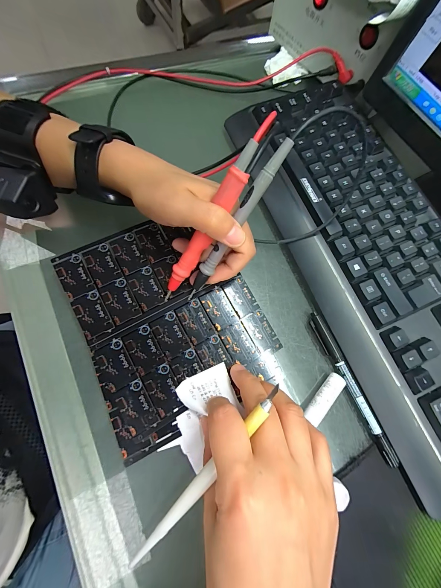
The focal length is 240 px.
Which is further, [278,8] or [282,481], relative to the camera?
[278,8]

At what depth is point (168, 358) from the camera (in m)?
0.22

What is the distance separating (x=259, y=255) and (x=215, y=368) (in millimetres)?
121

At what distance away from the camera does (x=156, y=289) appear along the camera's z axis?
0.23 m

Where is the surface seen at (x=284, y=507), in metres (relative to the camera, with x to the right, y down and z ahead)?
(0.034, 0.107, 0.128)

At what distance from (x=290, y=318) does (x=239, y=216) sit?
0.393 ft

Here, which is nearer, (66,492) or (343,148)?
(66,492)

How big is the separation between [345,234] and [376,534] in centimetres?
25.4

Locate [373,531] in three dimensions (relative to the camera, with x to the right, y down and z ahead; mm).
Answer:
(123, 187, 194)

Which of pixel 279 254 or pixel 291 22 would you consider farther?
pixel 291 22

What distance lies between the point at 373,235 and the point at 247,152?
0.534 ft

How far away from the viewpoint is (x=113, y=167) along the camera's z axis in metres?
0.19

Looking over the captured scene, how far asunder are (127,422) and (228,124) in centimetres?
34.1

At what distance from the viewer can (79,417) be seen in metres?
0.22

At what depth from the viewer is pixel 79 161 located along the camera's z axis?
0.20 m

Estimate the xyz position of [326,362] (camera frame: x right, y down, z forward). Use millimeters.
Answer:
(103, 64, 231)

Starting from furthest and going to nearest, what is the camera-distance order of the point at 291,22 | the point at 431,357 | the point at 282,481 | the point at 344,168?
the point at 291,22
the point at 344,168
the point at 431,357
the point at 282,481

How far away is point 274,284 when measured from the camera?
24.9 cm

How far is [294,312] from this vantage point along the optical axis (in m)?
0.24

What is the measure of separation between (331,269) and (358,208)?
0.244ft

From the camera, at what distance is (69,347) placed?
0.751 ft

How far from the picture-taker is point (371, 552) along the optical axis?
0.624 feet

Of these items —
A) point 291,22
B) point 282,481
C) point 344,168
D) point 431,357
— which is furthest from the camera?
point 291,22
